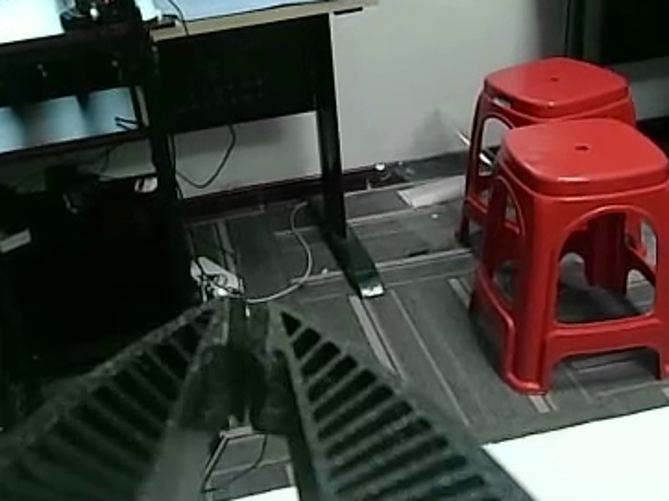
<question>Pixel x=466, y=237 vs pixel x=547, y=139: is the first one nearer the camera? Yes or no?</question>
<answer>No.</answer>
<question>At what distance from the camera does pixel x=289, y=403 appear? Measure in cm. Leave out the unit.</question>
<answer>11</answer>
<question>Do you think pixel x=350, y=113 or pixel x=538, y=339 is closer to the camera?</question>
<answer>pixel x=538, y=339</answer>
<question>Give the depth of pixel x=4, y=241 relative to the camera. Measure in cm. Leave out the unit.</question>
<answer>160</answer>
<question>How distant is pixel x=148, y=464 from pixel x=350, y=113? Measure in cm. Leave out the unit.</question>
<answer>225</answer>
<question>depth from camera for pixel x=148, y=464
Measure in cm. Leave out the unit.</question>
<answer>10</answer>
